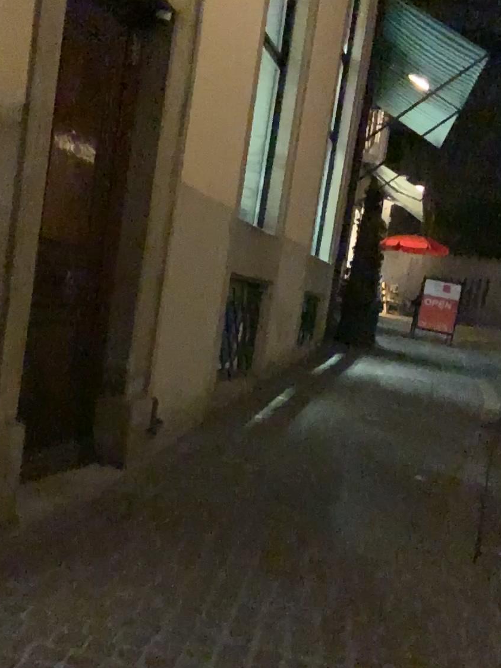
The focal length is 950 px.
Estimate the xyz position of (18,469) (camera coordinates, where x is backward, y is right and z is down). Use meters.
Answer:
(-4.13, -1.03, 0.60)

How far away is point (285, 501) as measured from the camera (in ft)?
15.1

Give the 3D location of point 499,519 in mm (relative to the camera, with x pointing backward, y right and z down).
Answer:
(-4821, 1275, 946)

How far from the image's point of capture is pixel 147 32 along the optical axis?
472 centimetres

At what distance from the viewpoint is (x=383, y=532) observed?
4374 mm

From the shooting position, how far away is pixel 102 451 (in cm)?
481

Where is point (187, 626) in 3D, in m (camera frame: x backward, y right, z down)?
(-3.09, -0.21, 0.97)

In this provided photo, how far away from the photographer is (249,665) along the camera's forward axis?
287cm

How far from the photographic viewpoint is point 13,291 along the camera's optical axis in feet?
11.2

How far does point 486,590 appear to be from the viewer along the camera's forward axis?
12.5 ft

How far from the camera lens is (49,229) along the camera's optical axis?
3945mm

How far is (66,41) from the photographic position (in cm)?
394

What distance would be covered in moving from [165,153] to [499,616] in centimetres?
283
